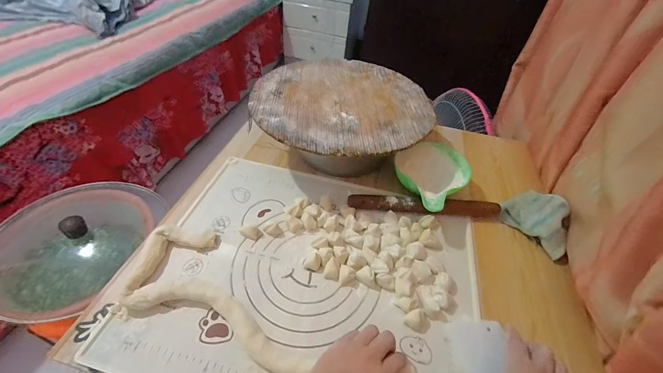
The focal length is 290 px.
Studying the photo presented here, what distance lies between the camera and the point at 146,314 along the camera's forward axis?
393 mm

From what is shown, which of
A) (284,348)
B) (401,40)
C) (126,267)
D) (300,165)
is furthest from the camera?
(401,40)

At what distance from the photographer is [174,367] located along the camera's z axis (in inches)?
14.04

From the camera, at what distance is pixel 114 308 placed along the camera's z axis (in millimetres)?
397

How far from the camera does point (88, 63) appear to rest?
93.8 cm

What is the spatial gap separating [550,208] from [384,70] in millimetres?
449

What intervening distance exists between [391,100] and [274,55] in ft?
5.267

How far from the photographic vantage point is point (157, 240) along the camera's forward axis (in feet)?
1.498

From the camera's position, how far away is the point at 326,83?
61.9cm

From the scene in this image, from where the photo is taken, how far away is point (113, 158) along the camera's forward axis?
966mm

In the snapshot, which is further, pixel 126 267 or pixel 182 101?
pixel 182 101

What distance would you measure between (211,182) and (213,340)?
0.303 meters

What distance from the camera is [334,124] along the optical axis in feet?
1.693

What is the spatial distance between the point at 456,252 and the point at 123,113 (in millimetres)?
1063

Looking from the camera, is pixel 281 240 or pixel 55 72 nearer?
pixel 281 240

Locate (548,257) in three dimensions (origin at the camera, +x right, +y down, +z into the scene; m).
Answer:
(0.375, 0.122, 0.501)

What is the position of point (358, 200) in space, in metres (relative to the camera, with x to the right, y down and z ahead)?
(0.050, 0.026, 0.541)

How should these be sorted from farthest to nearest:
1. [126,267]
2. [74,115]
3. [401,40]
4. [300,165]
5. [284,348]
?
1. [401,40]
2. [74,115]
3. [300,165]
4. [126,267]
5. [284,348]

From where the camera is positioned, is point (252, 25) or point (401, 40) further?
point (252, 25)

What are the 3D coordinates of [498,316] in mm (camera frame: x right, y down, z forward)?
(250, 195, 433)

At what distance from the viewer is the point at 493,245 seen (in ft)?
1.698

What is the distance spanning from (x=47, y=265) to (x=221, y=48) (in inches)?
43.96

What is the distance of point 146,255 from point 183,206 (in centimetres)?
11.9
